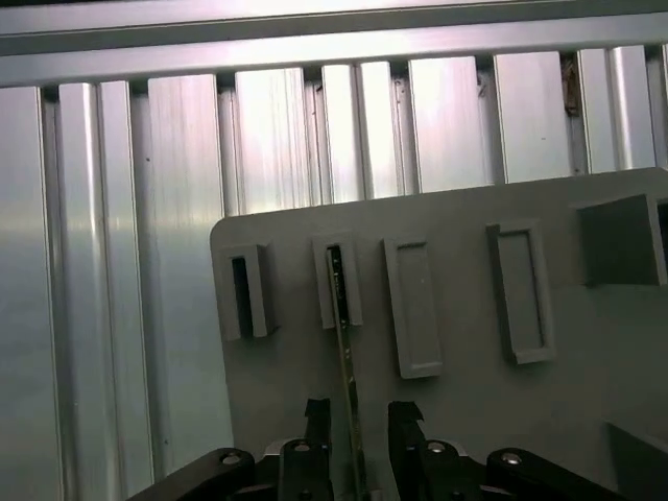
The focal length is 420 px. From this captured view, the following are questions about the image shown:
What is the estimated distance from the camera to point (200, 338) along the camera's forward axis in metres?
0.183

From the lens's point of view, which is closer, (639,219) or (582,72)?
(639,219)

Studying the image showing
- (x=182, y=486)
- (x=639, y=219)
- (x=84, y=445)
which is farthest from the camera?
(x=84, y=445)

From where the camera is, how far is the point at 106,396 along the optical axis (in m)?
0.182

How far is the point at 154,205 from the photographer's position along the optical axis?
7.32 inches

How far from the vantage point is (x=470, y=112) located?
18.9 cm

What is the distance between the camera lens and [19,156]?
18.5 centimetres

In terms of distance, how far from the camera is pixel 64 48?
0.189 meters

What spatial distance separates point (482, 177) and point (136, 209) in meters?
0.158

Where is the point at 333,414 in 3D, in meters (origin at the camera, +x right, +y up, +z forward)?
(0.001, -0.066, 0.173)

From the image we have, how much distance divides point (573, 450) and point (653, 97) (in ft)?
0.549

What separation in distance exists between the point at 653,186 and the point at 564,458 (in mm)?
126

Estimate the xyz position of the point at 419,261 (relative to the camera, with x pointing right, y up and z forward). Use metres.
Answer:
(0.035, -0.002, 0.169)

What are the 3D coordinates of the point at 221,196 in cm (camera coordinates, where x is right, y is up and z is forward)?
(-5.0, 2.7, 18.6)

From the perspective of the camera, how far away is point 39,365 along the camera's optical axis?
18.2 centimetres

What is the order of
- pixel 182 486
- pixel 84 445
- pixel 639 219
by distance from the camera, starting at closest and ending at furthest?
pixel 182 486
pixel 639 219
pixel 84 445

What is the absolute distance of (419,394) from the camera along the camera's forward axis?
175 mm

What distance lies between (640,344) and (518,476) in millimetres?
121

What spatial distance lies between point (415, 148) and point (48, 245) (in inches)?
6.73

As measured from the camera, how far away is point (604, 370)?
0.177 meters

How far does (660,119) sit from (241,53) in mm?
199

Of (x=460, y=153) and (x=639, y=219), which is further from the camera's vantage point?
(x=460, y=153)
